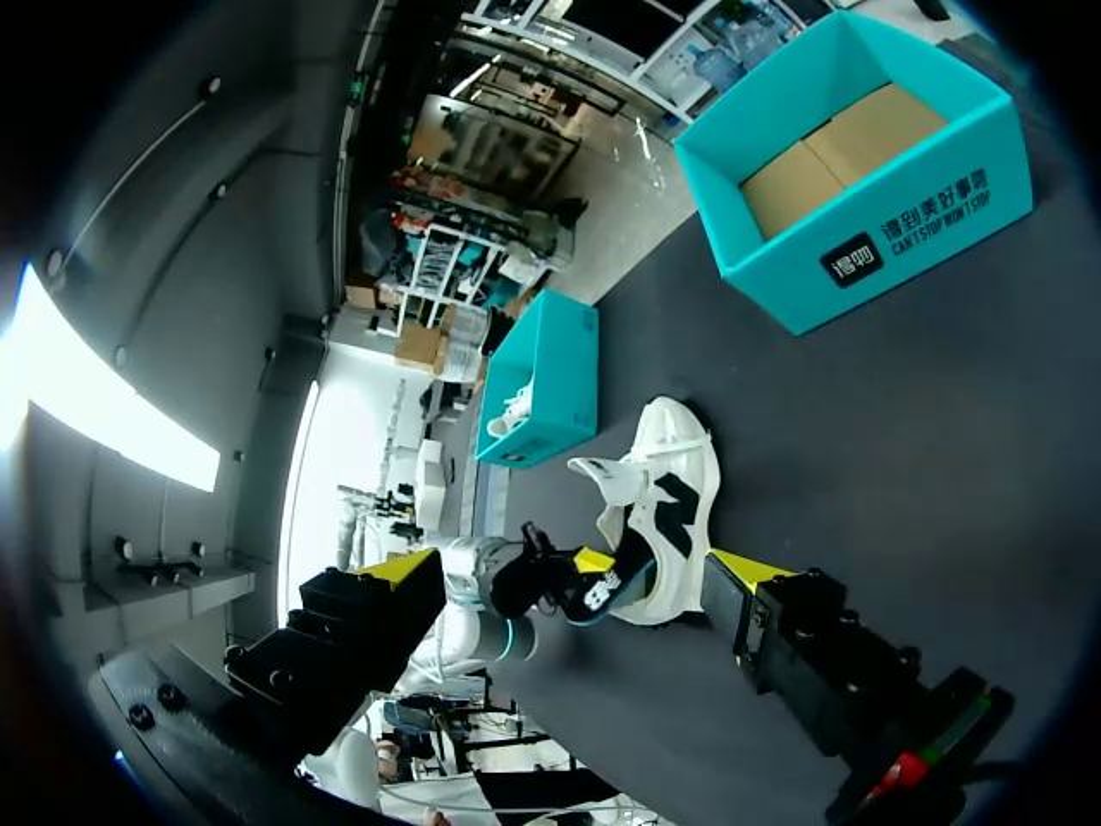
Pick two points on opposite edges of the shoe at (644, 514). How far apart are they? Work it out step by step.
Real size ≈ 14.5 cm
Endpoints: (599, 528), (716, 494)
Size in the image = √((716 − 599)² + (528 − 494)²) = 122 px
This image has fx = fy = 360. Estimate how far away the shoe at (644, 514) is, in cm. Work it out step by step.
Distance = focal length × real size ÷ size in the image = 360 × 14.5 ÷ 122 = 42.8 cm
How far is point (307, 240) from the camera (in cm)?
287.0
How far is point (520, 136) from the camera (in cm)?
395.0
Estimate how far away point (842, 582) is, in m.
0.242
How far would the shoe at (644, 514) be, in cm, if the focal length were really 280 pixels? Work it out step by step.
Distance = focal length × real size ÷ size in the image = 280 × 14.5 ÷ 122 = 33.3 cm
